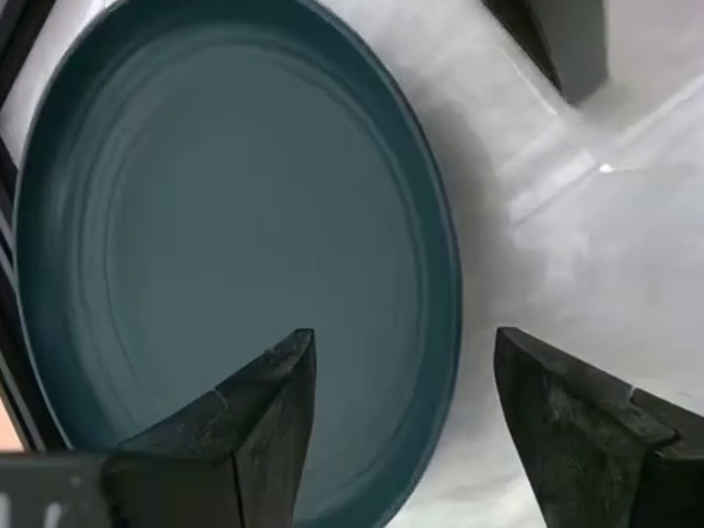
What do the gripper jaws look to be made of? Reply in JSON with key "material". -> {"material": "hard black plastic or rubber"}
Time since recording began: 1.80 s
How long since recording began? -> It has been 1.80 s since recording began.
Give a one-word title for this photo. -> Plate
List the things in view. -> teal plate, black gripper jaws, shiny whitish surface, dark objects at the edges
Compared with the surface at (150, 85), is the surface at (364, 71) closer to the camera? -> yes
Compute the norm of the vector from the surface at (627, 393) to the dark teal plate seen at (219, 220). Use millimeters. -> About 151 mm apart.
